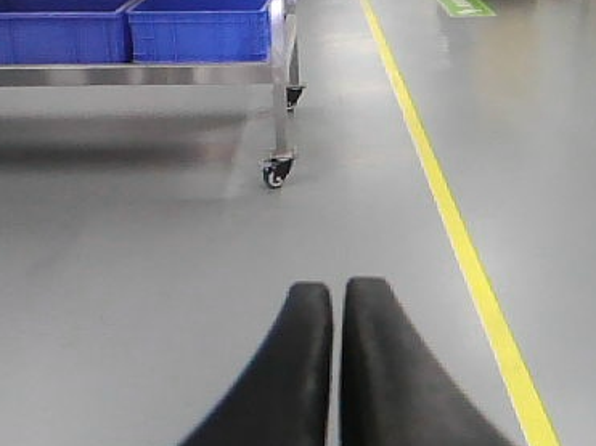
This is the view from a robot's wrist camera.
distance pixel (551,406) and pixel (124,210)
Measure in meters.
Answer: approximately 1.33 m
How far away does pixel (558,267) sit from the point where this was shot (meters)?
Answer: approximately 1.97 m
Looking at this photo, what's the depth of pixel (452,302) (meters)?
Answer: approximately 1.85 m
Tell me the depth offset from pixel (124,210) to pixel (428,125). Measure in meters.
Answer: approximately 0.55 m
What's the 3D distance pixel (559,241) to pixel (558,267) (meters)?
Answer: approximately 0.14 m
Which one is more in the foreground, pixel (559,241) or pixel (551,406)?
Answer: pixel (551,406)
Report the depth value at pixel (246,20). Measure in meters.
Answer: approximately 2.31 m
